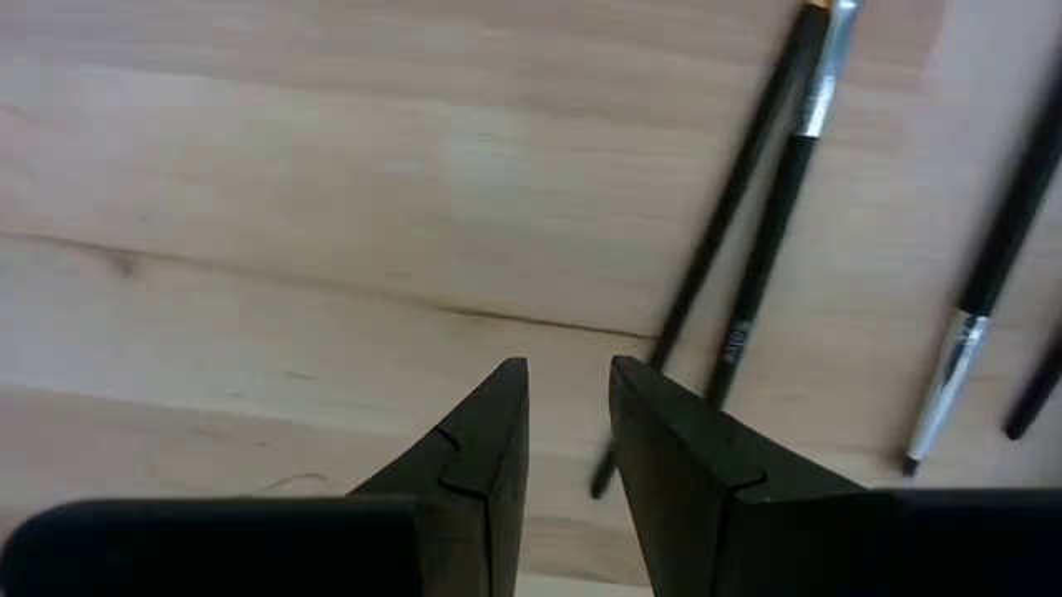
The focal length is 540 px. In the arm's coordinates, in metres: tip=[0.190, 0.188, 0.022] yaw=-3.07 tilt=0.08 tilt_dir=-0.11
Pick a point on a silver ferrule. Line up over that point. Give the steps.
Silver ferrule: pixel (968, 330)
Spot straight below the gripper: (577, 327)
Error right in the image ≈ 0.095 m
Error up in the image ≈ 0.003 m
Image right, in the arm's axes = (cos(yaw), sin(yaw)) = (cos(-3.07), sin(-3.07)) = (-0.997, -0.072)
Image up, in the arm's axes = (-sin(yaw), cos(yaw)) = (0.072, -0.997)
Move = error right · image right + error up · image up = 0.095 · (-0.997, -0.072) + 0.003 · (0.072, -0.997) = (-0.094, -0.010) m
New position = tip + move = (0.190, 0.188) + (-0.094, -0.010) = (0.096, 0.178) m
Length of the move = √((-0.094)² + (-0.010)²) = 0.095 m
Already lined up (within 0.02 m)? 0.095 ≥ 0.02, so no
